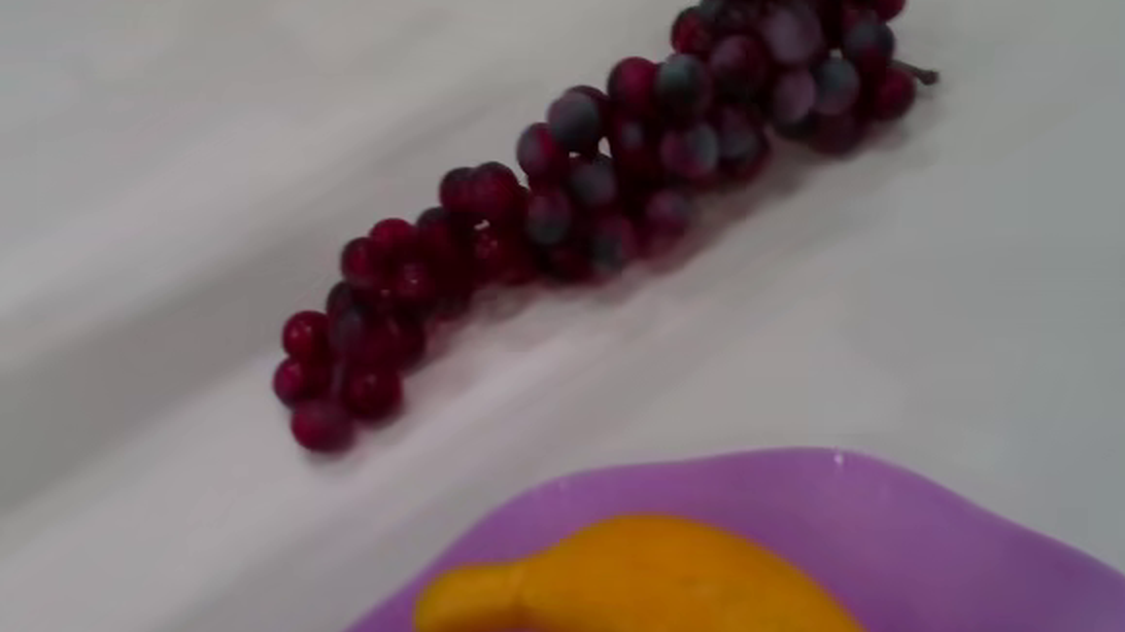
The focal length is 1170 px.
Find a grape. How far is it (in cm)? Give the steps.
Pixel: (836, 76)
Endpoints: (835, 57), (838, 113)
Span in pixels = sqrt((838 - 835)^2 + (113 - 57)^2) = 56 px
Physical span: about 1.9 cm
Distance from the camera = focal length * physical span / span in pixels = 1170 * 1.9 / 56 = 39.7 cm
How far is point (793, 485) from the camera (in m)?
0.275
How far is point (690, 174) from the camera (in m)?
0.381
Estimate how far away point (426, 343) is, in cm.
39.4
